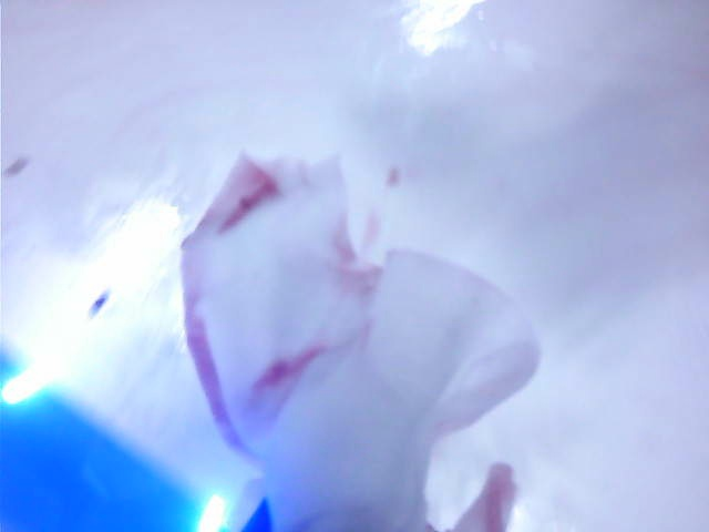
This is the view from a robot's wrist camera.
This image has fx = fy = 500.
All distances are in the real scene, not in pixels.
the spot at pixel <571, 480> ↔ the spot at pixel <655, 408> distance: 4.7 cm
Euclidean distance the spot at pixel <669, 272> to the spot at pixel <85, 29>: 23.0 cm
the spot at pixel <628, 333> depth estimate: 19.6 cm
the spot at pixel <610, 313> distance to camera: 19.4 cm
the spot at pixel <85, 29> z-depth: 18.1 cm
depth of the spot at pixel <669, 272>: 18.8 cm
